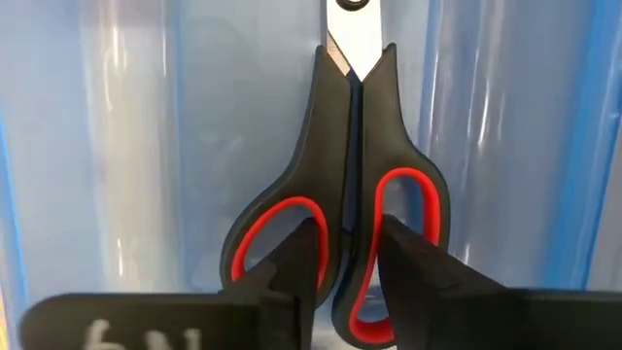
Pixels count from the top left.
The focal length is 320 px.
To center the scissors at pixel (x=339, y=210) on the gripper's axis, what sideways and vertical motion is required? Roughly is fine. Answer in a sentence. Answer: It needs 0 centimetres left and 1 centimetre up.
